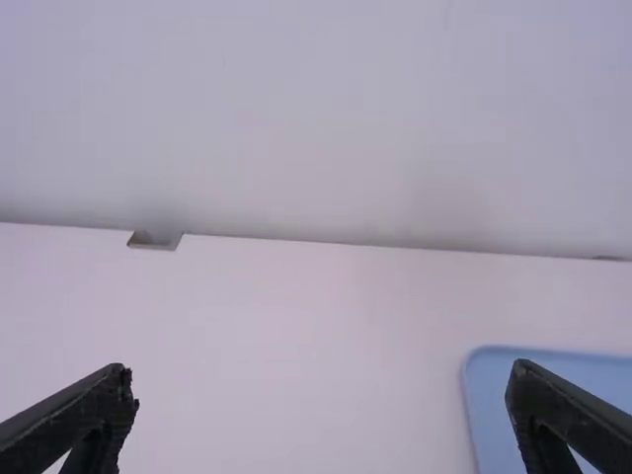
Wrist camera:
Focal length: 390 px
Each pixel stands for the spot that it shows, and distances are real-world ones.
Between the point at [472, 233] and the point at [545, 112], the distance is 6.4 inches.
Depth-wise, of the point at [414, 449] and the point at [499, 310], the nearer is the point at [414, 449].
The point at [472, 233] is at a depth of 19.1 inches.
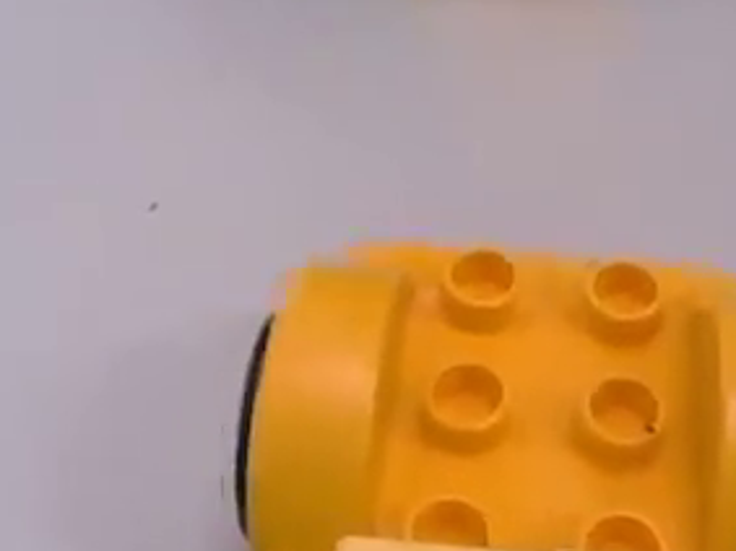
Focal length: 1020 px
Between the point at [628, 245] and the point at [565, 547], the distance is 2.5 inches.
Depth-wise, of the point at [565, 547] and the point at [139, 87], the nearer is the point at [565, 547].
The point at [628, 245] is at a depth of 5.8 inches.
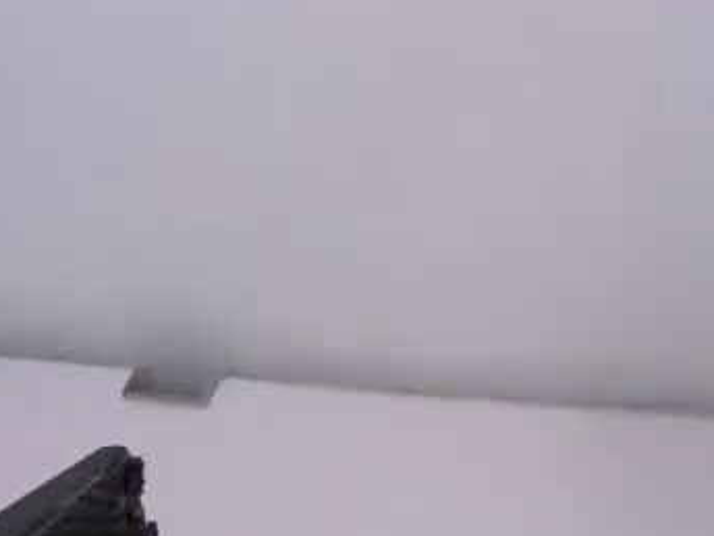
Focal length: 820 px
Between the point at [287, 356] and the point at [19, 202], the distance is 8.5 inches.
Depth-wise, of the point at [287, 356] and the point at [623, 460], the nearer is the point at [623, 460].
The point at [407, 501] is at a depth of 20.6 inches.
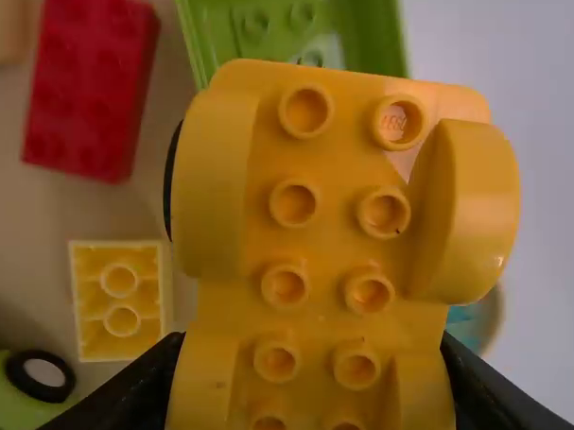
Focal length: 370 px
Between the point at [491, 295] and the point at [298, 229], the distance is 6.0 inches.
Depth-wise, of the point at [477, 250] and the point at [245, 53], the nearer is the point at [477, 250].
The point at [56, 383] is at a depth of 6.1 inches.
